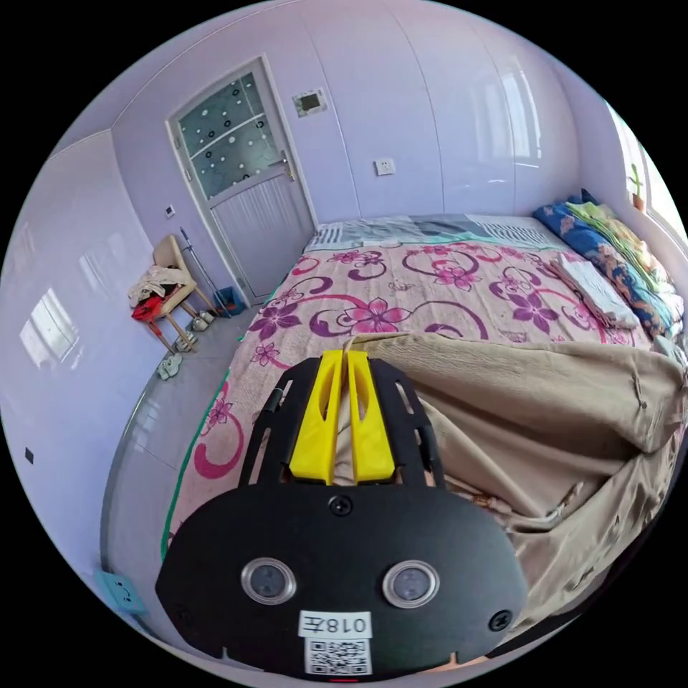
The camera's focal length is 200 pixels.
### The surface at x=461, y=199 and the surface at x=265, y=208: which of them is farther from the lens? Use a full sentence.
Of the surface at x=461, y=199 and the surface at x=265, y=208, the one farther from the camera is the surface at x=265, y=208.

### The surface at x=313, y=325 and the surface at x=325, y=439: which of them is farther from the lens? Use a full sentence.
Of the surface at x=313, y=325 and the surface at x=325, y=439, the one farther from the camera is the surface at x=313, y=325.

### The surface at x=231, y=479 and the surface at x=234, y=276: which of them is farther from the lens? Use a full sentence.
Of the surface at x=231, y=479 and the surface at x=234, y=276, the one farther from the camera is the surface at x=234, y=276.

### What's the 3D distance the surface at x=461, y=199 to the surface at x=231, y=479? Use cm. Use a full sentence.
The real-world distance between the surface at x=461, y=199 and the surface at x=231, y=479 is approximately 192.7 centimetres.

